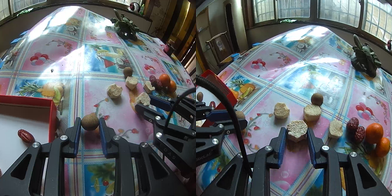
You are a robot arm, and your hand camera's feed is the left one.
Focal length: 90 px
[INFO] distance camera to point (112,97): 160 millimeters
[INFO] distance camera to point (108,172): 102 millimeters
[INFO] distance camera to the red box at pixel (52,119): 105 millimeters
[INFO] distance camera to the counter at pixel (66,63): 192 millimeters
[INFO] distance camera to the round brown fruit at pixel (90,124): 110 millimeters
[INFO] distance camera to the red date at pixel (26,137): 88 millimeters
